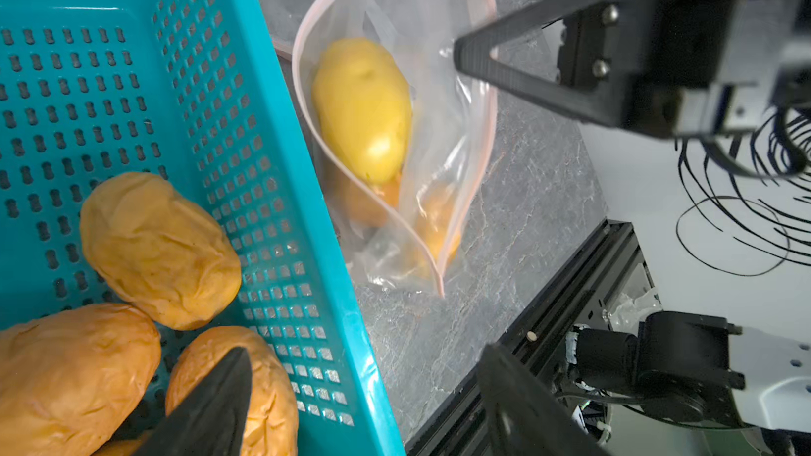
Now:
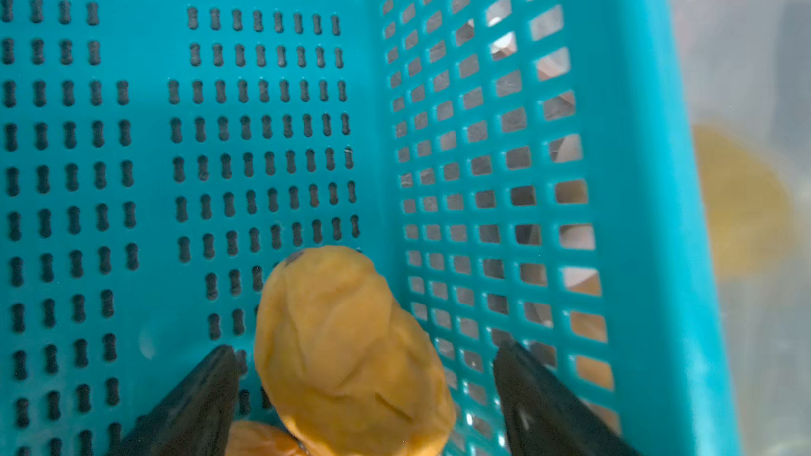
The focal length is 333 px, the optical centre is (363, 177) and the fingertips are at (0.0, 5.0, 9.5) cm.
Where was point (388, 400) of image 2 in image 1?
[171, 237]
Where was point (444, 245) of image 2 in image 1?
[230, 172]
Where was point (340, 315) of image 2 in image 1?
[129, 197]
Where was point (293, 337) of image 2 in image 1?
[103, 220]
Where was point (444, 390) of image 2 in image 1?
[218, 234]
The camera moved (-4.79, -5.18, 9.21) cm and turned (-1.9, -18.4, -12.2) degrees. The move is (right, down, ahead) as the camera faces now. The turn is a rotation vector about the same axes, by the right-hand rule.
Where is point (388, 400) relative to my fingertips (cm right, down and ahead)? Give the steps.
Same point in image 1: (171, 237)
Lens distortion: small
Corrected for the turn = (171, 237) rotated by (1.9, 18.4, 12.2) degrees = (289, 193)
Parallax in y = 193 − 400 = -207 px
Pixels from centre = 193 − 177 = 16 px
Depth = (focal length × move down − pixels from centre × move ahead) / parallax = (333 × (-5.18) − 16 × 9.21) / (-207) = (-1724.94 − 147.36) / (-207) = -1872.3 / (-207) = 9.0 cm
Right of the camera ≈ 0.7 cm
Down from the camera ≈ 5.7 cm
From the fingertips = (right, down, depth) − fingertips = (0.7, 5.7, 9.0) − (0.0, 5.0, 9.5) = (0.7, 0.7, -0.5) cm
Is that point where the fingertips would close? yes
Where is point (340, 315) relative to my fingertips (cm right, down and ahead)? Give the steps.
Same point in image 1: (129, 197)
Lens distortion: small
Corrected for the turn = (129, 197) rotated by (1.9, 18.4, 12.2) degrees = (264, 152)
Parallax in y = 152 − 315 = -163 px
Pixels from centre = 152 − 177 = -25 px
Depth = (focal length × move down − pixels from centre × move ahead) / parallax = (333 × (-5.18) − (-25) × 9.21) / (-163) = (-1724.94 − (-230.25)) / (-163) = -1494.69 / (-163) = 9.2 cm
Right of the camera ≈ -0.6 cm
Down from the camera ≈ 3.5 cm
From the fingertips = (right, down, depth) − fingertips = (-0.6, 3.5, 9.2) − (0.0, 5.0, 9.5) = (-0.6, -1.5, -0.3) cm
Is that point where the fingertips would close? maybe
